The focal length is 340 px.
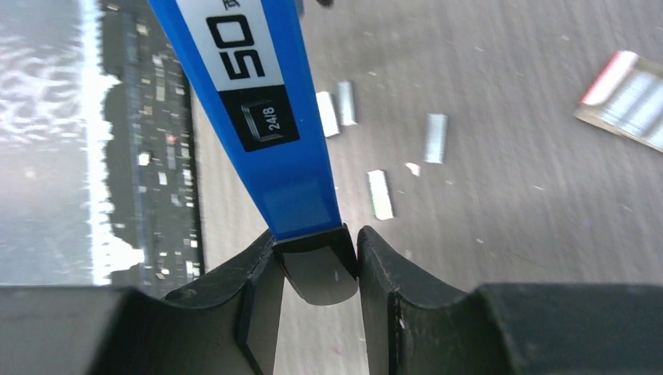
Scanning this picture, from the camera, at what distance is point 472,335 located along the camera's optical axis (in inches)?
1.62

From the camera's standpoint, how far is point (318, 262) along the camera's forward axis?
0.123m

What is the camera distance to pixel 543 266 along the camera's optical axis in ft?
0.708

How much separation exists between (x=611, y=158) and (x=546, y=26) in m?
0.098

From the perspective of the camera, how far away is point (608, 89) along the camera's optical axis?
0.204 m

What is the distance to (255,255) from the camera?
0.104m

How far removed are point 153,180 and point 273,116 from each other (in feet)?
0.979

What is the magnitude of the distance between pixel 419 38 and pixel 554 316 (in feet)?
0.866

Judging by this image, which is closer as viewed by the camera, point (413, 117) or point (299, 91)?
point (299, 91)

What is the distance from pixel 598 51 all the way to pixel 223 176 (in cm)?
29.3

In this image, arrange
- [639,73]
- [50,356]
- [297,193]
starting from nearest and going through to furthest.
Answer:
[50,356]
[297,193]
[639,73]

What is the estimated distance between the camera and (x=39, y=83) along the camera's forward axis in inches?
15.81

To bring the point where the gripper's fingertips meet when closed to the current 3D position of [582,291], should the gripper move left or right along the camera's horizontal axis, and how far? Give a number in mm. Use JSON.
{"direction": "right", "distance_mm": 28}

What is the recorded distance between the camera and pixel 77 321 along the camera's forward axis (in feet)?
0.103

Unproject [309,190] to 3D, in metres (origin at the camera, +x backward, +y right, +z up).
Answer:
(-0.097, -0.005, 0.000)

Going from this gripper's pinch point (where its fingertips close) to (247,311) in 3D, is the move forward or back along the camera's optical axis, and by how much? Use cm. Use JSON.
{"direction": "back", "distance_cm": 7.4}

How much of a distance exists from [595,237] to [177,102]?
0.356m

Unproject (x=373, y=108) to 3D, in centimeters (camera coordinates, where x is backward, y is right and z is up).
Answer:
(-26.4, 3.6, 6.5)

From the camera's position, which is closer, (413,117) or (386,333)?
(386,333)

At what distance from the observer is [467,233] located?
0.765 feet

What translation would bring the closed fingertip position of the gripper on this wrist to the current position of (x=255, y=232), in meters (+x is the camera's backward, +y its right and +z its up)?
(-0.139, -0.059, -0.017)

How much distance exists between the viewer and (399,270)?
0.092 meters

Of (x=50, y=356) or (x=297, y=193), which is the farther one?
(x=297, y=193)

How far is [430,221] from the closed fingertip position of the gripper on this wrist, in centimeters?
12.0

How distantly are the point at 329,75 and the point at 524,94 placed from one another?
0.476 feet

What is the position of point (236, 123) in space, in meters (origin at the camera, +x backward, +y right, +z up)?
(-0.078, -0.021, 0.016)

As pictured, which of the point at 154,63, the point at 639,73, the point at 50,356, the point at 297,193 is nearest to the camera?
the point at 50,356
